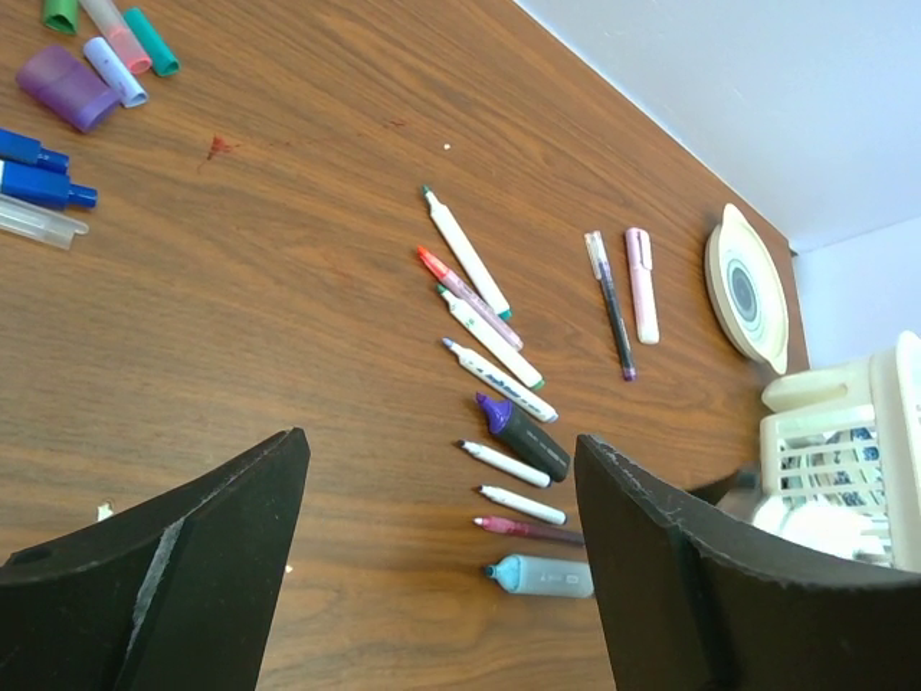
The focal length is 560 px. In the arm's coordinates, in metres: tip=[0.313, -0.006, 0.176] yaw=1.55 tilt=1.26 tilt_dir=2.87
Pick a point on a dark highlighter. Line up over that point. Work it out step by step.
Dark highlighter: pixel (513, 428)
Where the gripper would land: (233, 486)
Offset right in the picture ≈ 0.175 m
Offset up in the picture ≈ 0.049 m
Picture right, in the arm's axes = (cos(yaw), sin(yaw)) = (cos(1.55), sin(1.55)) = (0.021, 1.000)
Picture up, in the arm's axes = (-sin(yaw), cos(yaw)) = (-1.000, 0.021)
Move = offset right · picture right + offset up · picture up = 0.175 · (0.021, 1.000) + 0.049 · (-1.000, 0.021) = (-0.045, 0.176) m
Target = tip + move = (0.313, -0.006) + (-0.045, 0.176) = (0.268, 0.170) m
Length of the move = √((-0.045)² + 0.176²) = 0.182 m
Lined up already (within 0.02 m)? 0.182 ≥ 0.02, so no
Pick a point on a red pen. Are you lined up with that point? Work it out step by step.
Red pen: pixel (494, 524)
Where the gripper would land: (233, 486)
Offset right in the picture ≈ 0.166 m
Offset up in the picture ≈ -0.015 m
Picture right, in the arm's axes = (cos(yaw), sin(yaw)) = (cos(1.55), sin(1.55)) = (0.021, 1.000)
Picture up, in the arm's axes = (-sin(yaw), cos(yaw)) = (-1.000, 0.021)
Move = offset right · picture right + offset up · picture up = 0.166 · (0.021, 1.000) + (-0.015) · (-1.000, 0.021) = (0.018, 0.166) m
Target = tip + move = (0.313, -0.006) + (0.018, 0.166) = (0.331, 0.160) m
Length of the move = √(0.018² + 0.166²) = 0.167 m
Lined up (within 0.02 m)? 0.167 ≥ 0.02, so no
